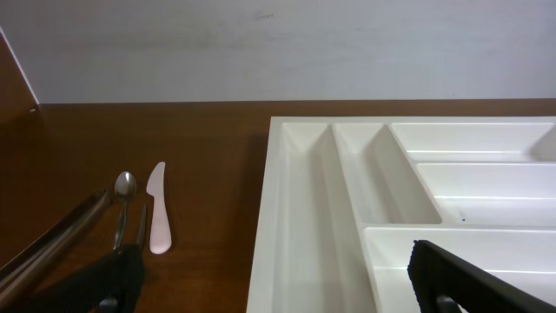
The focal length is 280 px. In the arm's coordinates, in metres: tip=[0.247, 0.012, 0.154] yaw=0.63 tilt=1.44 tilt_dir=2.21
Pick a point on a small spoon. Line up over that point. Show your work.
Small spoon: at (124, 188)
Going straight down, the gripper lands: below the picture
Offset right in the picture ~ -0.206 m
Offset up in the picture ~ 0.222 m
Picture right, in the arm's axes = (cos(yaw), sin(yaw)) = (cos(0.63), sin(0.63)) = (0.808, 0.589)
Picture up, in the arm's axes = (-sin(yaw), cos(yaw)) = (-0.589, 0.808)
Move = offset right * picture right + offset up * picture up = -0.206 * (0.808, 0.589) + 0.222 * (-0.589, 0.808) = (-0.297, 0.058) m
New position = tip + move = (0.247, 0.012) + (-0.297, 0.058) = (-0.050, 0.070) m
Distance to move = sqrt((-0.297)**2 + 0.058**2) = 0.303 m
Lined up before moving (within 0.02 m)? 0.303 >= 0.02, so no
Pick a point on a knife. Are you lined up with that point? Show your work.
Knife: at (156, 209)
Going straight down, the gripper lands: below the picture
Offset right in the picture ~ -0.150 m
Offset up in the picture ~ 0.186 m
Picture right, in the arm's axes = (cos(yaw), sin(yaw)) = (cos(0.63), sin(0.63)) = (0.808, 0.589)
Picture up, in the arm's axes = (-sin(yaw), cos(yaw)) = (-0.589, 0.808)
Move = offset right * picture right + offset up * picture up = -0.150 * (0.808, 0.589) + 0.186 * (-0.589, 0.808) = (-0.231, 0.062) m
New position = tip + move = (0.247, 0.012) + (-0.231, 0.062) = (0.016, 0.074) m
Distance to move = sqrt((-0.231)**2 + 0.062**2) = 0.239 m
Lined up (within 0.02 m)? 0.239 >= 0.02, so no
